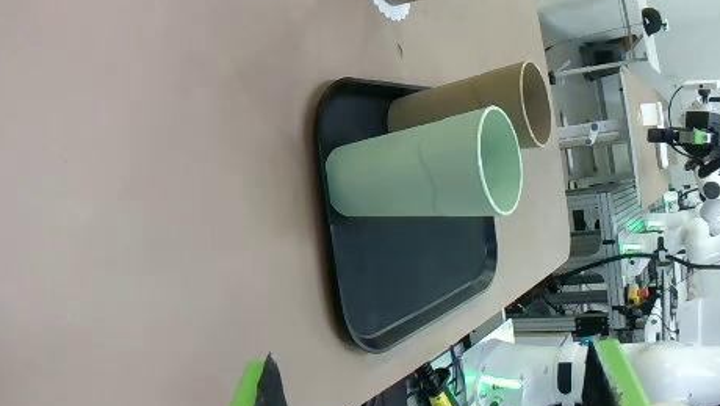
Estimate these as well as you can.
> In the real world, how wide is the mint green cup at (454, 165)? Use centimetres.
7.3
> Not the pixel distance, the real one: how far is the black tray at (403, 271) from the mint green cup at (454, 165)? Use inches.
8.1
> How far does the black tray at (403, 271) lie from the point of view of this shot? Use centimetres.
58.5
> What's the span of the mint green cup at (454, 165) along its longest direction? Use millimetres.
169
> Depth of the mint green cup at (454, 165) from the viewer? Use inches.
16.5
